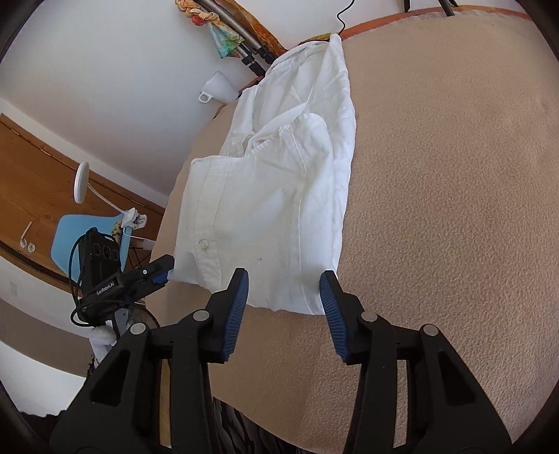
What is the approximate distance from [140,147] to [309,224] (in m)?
1.211

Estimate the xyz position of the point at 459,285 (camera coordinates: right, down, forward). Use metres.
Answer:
(0.104, 0.039, 0.089)

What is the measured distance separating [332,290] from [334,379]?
80mm

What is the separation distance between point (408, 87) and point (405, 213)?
141 mm

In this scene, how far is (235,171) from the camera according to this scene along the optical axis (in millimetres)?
186

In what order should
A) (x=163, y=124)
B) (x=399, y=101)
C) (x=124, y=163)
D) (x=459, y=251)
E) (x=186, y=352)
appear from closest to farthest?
(x=186, y=352), (x=459, y=251), (x=399, y=101), (x=163, y=124), (x=124, y=163)

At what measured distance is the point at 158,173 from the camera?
1.242m

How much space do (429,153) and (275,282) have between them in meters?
0.148

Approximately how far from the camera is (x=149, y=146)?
3.092ft

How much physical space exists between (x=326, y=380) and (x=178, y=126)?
93.7cm

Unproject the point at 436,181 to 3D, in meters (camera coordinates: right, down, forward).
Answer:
(0.109, -0.027, 0.120)

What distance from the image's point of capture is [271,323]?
0.168 m

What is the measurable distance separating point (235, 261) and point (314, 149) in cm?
10.4

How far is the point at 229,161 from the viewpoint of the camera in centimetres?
19.6

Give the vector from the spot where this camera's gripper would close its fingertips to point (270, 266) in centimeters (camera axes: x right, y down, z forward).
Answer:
(-0.7, -0.5, 1.1)

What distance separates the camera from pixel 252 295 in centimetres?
15.1

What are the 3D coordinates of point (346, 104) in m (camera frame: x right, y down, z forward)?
(0.065, -0.114, 0.185)

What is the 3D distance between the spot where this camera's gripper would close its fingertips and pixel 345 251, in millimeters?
53

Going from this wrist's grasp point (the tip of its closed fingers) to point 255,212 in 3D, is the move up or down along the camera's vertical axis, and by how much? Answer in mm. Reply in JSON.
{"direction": "up", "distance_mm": 42}

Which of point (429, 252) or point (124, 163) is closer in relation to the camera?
point (429, 252)

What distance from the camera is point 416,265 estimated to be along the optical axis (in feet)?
0.371

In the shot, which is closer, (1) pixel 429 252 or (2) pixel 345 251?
(1) pixel 429 252

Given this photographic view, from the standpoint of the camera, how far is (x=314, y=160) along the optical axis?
0.152m

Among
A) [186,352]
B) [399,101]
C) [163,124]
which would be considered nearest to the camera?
[186,352]

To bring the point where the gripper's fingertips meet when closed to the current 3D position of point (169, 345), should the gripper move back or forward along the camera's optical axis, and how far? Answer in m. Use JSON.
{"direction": "back", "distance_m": 0.069}

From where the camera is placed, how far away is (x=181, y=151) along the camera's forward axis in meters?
0.949

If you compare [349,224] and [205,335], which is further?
[349,224]
